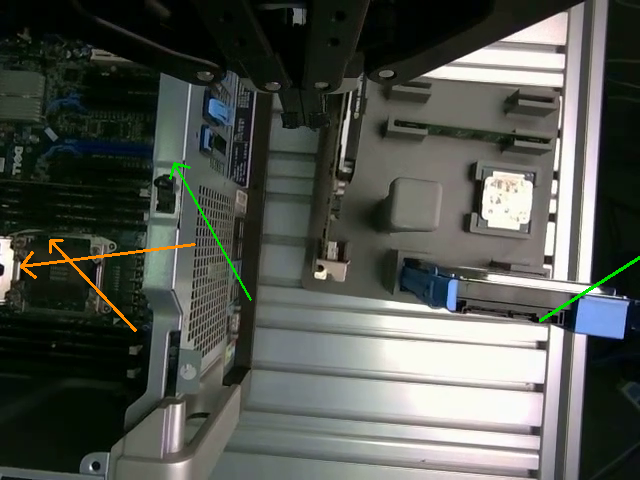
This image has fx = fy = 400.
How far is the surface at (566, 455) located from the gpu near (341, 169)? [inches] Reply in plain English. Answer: It comes to 13.4 inches.
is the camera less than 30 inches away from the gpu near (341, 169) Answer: Yes
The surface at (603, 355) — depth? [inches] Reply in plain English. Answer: The surface at (603, 355) sits about 45.2 inches away.
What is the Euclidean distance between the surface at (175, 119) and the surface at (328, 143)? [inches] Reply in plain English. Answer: Estimated: 7.3 inches.
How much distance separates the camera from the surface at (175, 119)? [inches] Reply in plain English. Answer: It's about 8.0 inches away.
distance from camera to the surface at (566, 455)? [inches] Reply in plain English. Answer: Around 14.3 inches.
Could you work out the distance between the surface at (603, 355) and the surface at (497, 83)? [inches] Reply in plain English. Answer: About 44.9 inches, straight-line.
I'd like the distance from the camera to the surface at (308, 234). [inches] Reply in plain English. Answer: Approximately 14.5 inches.
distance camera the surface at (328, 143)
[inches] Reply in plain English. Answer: About 14.5 inches from the camera.
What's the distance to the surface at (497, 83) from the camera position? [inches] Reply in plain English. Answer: 14.6 inches or so.
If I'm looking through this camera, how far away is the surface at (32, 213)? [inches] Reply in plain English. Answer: 14.0 inches.
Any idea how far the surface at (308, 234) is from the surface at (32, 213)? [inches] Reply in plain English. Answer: I'd say 9.9 inches.
